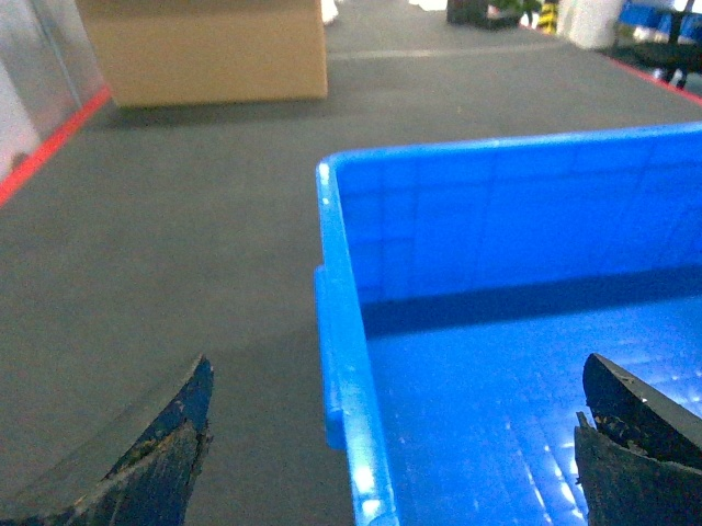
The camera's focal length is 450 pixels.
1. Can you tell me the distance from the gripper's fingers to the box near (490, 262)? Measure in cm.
about 35.0 centimeters
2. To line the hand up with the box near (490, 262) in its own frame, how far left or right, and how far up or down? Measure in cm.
11.9 centimeters to the right; 13.8 centimeters down
